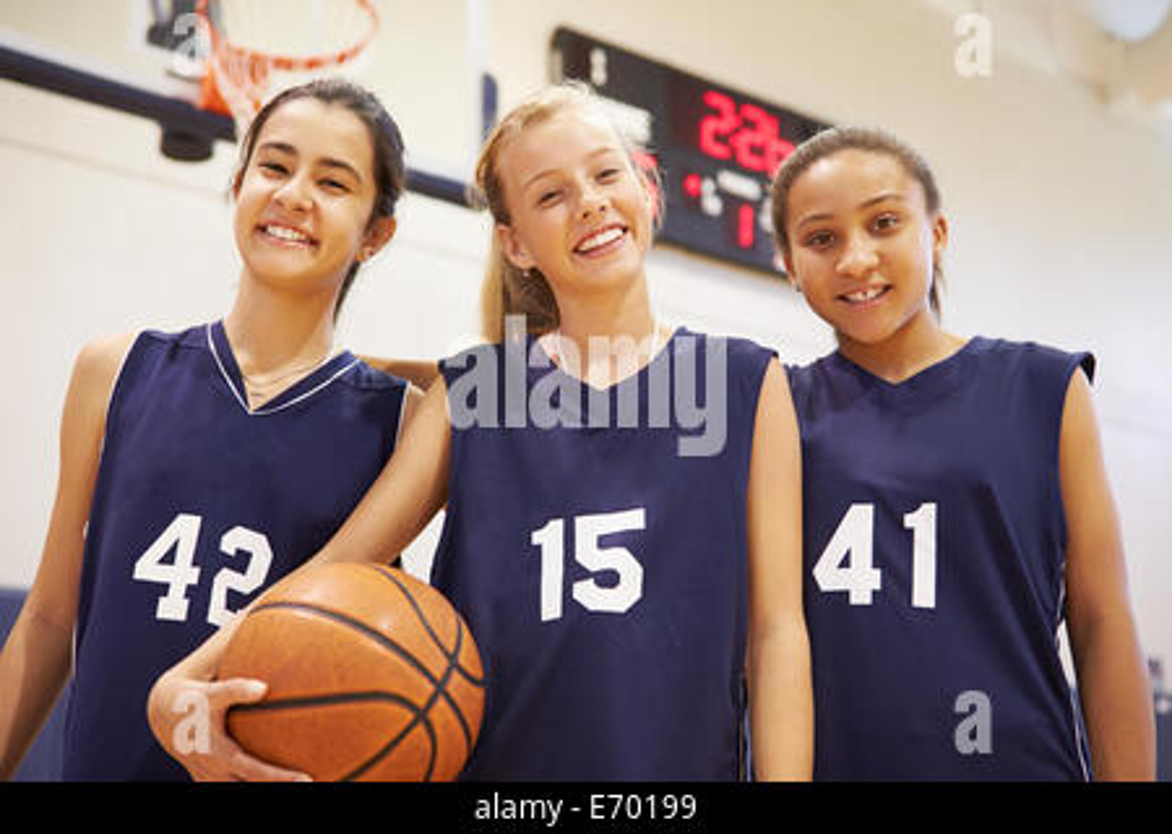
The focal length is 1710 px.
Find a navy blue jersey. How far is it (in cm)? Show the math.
Position in the image: (605, 561)
Edge pixels: (605, 389), (605, 775)
Span in the image = 775 − 389 = 386 px
Actual span ≈ 37.0 cm
Distance from the camera = focal length × actual span ÷ span in the image = 1710 × 37.0 ÷ 386 = 163.9 cm
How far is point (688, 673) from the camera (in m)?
1.601
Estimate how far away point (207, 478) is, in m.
1.781
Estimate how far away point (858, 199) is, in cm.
178.8
